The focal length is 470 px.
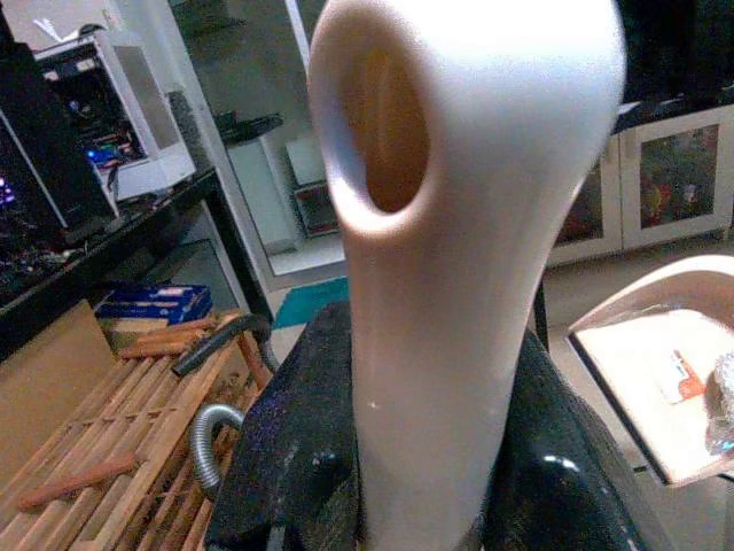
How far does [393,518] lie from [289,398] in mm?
22

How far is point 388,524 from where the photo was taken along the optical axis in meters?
0.07

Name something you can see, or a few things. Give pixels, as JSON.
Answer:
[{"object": "white broom handle", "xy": [459, 264]}]

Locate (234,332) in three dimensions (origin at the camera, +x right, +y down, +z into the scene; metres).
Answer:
(-0.291, 0.123, 1.015)

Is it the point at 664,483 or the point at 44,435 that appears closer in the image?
the point at 664,483

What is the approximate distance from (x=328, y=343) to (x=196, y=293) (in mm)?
1328

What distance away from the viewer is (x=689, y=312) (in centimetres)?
69.5

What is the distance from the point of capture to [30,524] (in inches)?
27.24

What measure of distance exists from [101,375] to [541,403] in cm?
118.5

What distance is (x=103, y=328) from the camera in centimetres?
118.3

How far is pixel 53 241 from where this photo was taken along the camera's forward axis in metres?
1.01

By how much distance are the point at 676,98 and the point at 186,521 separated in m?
1.12

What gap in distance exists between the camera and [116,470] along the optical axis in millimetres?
712

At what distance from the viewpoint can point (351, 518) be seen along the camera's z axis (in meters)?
0.06

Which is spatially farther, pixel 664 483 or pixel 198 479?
pixel 198 479

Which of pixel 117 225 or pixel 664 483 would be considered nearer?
pixel 664 483

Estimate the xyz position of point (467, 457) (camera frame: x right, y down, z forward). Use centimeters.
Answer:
(1.2, 2.3, 5.8)

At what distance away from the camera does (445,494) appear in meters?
0.06
